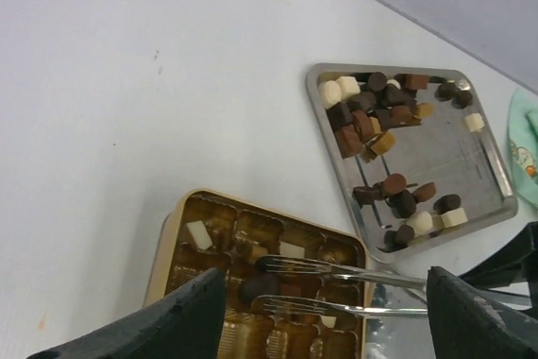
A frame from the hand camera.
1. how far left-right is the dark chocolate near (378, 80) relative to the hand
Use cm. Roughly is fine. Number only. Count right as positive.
7
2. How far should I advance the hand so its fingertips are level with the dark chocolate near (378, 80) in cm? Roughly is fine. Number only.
41
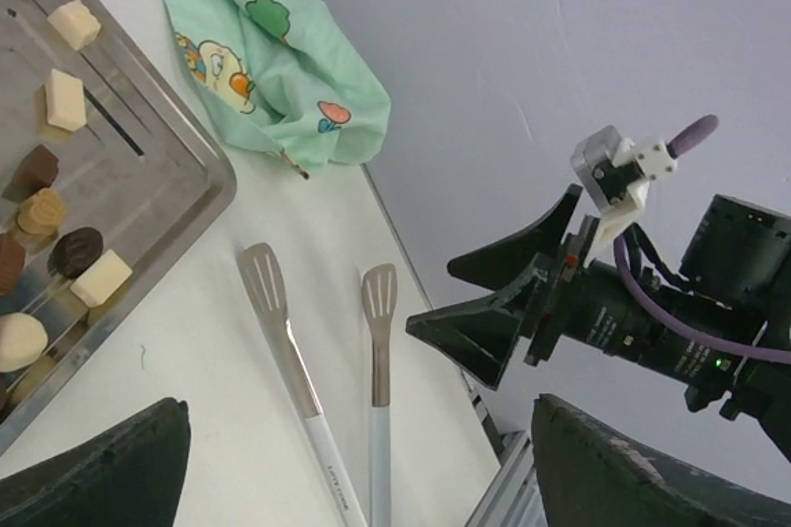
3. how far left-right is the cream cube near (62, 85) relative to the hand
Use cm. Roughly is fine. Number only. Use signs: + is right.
-20
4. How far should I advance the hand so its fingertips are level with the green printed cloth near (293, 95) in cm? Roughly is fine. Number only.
42
